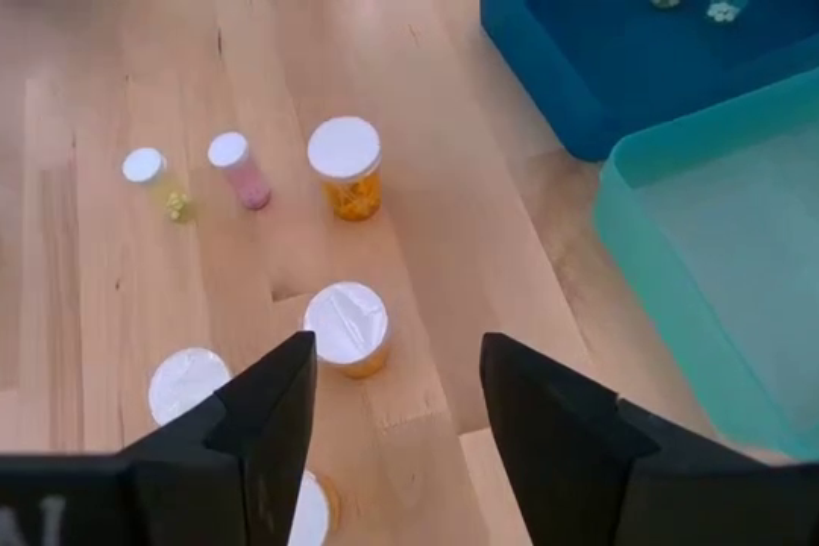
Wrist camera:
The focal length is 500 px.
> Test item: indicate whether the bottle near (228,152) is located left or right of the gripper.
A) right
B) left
B
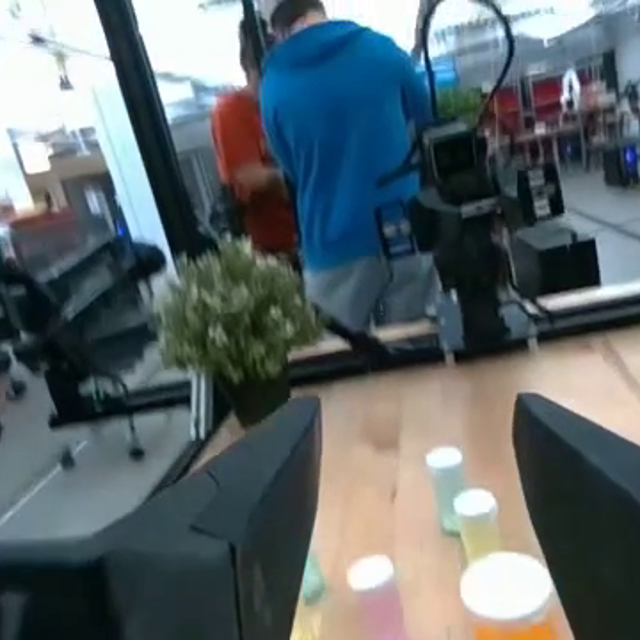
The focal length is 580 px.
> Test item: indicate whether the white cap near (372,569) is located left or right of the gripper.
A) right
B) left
B
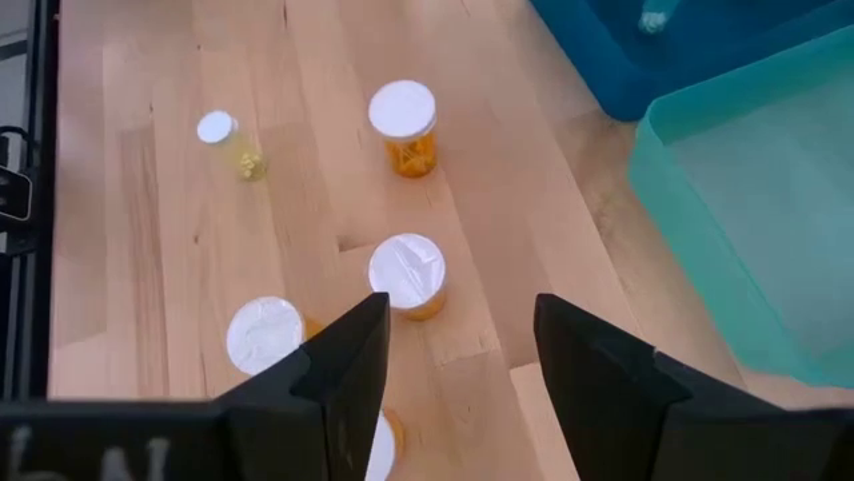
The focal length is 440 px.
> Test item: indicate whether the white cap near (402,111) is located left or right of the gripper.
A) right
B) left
B
